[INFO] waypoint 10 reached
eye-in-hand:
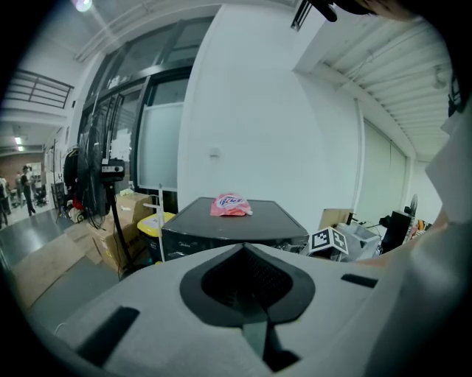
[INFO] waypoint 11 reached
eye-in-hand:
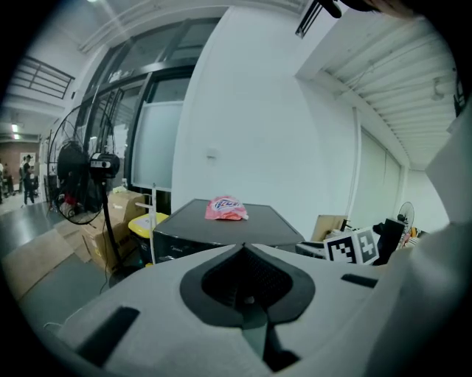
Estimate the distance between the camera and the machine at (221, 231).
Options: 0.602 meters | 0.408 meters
0.408 meters
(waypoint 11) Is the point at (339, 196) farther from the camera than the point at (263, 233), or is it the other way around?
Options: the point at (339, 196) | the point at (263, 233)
the point at (339, 196)
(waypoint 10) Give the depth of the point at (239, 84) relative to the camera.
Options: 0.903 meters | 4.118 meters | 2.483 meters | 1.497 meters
0.903 meters
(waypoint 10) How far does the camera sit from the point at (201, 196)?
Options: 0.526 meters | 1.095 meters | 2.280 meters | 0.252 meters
1.095 meters
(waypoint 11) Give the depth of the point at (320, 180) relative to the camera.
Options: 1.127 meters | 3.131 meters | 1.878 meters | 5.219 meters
1.127 meters
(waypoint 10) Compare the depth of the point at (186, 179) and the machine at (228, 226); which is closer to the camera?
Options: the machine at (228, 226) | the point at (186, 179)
the machine at (228, 226)
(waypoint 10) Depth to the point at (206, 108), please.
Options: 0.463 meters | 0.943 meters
0.943 meters
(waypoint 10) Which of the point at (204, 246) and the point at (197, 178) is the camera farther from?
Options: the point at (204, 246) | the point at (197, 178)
the point at (197, 178)
